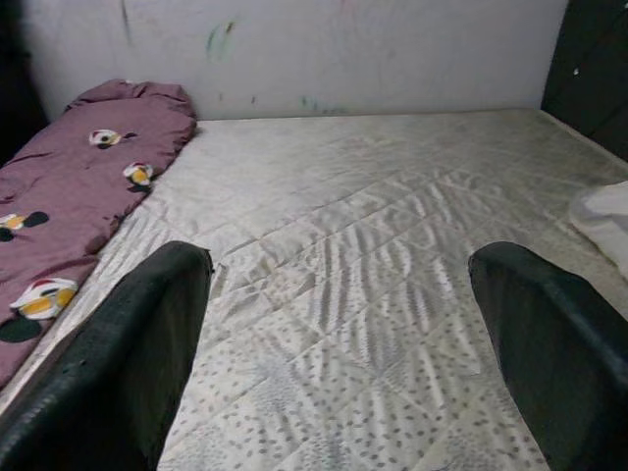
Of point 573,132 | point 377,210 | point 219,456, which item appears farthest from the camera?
point 573,132

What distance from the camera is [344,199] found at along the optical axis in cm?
94.8

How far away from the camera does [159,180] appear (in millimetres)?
1089

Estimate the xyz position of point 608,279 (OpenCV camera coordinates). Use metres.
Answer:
(0.507, 0.079, 0.685)

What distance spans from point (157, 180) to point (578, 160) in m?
1.13

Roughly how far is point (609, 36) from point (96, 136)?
1.50 m

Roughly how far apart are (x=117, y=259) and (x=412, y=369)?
595mm

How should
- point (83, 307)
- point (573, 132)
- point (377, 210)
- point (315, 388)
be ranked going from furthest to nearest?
point (573, 132), point (377, 210), point (83, 307), point (315, 388)

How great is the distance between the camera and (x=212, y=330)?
62.6cm

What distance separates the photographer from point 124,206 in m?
0.95

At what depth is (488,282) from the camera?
0.320ft

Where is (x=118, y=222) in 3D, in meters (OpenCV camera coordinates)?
(-0.434, -0.024, 0.901)

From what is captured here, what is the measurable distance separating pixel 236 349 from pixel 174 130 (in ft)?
3.00

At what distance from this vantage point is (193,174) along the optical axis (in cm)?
110.8

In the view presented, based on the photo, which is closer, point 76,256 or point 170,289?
point 170,289

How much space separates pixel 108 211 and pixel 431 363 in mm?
765

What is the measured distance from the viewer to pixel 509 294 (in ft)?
0.29

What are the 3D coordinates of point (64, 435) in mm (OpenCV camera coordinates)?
(-31, 26, 51)

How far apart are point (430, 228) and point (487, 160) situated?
39.4cm

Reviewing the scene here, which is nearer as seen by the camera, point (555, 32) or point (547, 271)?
point (547, 271)

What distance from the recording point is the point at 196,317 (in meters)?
0.09

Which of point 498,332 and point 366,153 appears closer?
point 498,332

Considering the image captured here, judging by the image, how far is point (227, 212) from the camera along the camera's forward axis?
92.3 centimetres
